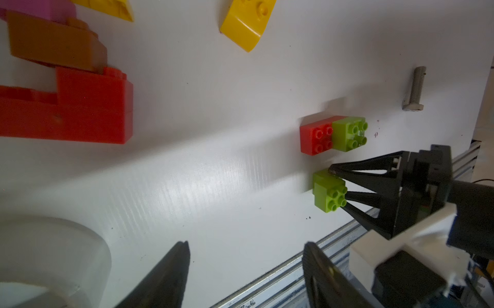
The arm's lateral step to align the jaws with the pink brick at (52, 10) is 100 millimetres left.
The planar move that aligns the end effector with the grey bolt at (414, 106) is 269 millimetres right and 28 millimetres up.
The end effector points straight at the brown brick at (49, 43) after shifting 102 millimetres left and 96 millimetres up.
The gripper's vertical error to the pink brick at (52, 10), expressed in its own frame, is 110 millimetres up.
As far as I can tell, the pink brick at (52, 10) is 89 millimetres from the camera.
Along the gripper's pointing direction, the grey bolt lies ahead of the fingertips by 215 millimetres.
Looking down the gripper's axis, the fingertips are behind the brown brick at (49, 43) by 42 millimetres.
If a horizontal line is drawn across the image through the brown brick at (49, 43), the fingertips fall below it.
